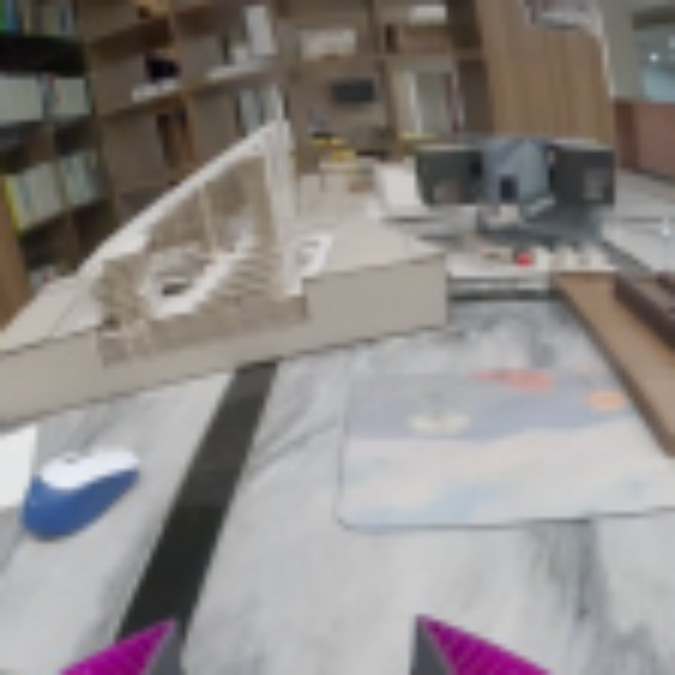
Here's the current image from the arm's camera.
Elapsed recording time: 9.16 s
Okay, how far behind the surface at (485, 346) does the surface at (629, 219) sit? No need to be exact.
67cm
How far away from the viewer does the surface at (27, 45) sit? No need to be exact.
209cm
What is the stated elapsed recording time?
9.16 seconds
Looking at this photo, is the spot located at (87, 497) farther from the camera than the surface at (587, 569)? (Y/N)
Y
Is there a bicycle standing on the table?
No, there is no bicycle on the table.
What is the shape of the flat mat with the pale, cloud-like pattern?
The mat is rectangular with rounded corners.
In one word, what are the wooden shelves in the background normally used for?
Storage
